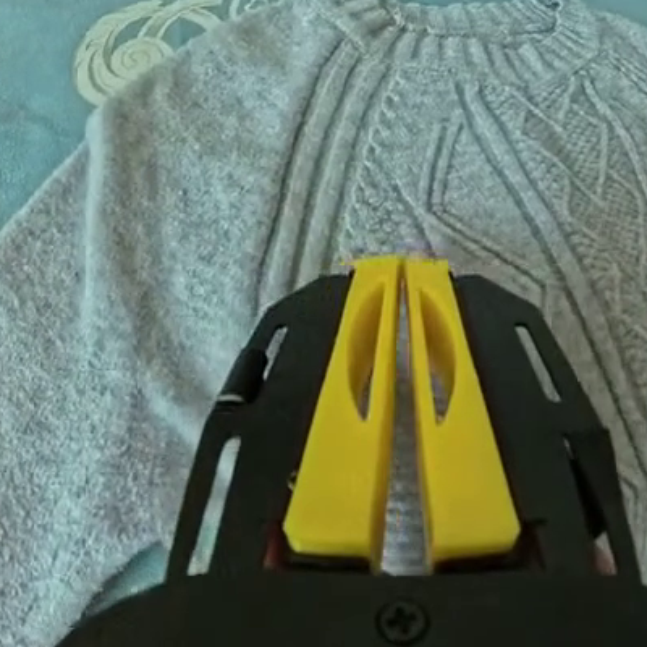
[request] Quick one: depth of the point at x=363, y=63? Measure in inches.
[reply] 14.1 in from the camera.
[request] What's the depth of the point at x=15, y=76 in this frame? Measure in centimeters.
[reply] Maybe 34.2 cm.
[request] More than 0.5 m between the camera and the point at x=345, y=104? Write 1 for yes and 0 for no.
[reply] 0
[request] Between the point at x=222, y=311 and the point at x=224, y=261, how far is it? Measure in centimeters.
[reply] Around 3.4 cm.
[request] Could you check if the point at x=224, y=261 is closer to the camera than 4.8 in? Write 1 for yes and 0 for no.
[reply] 0
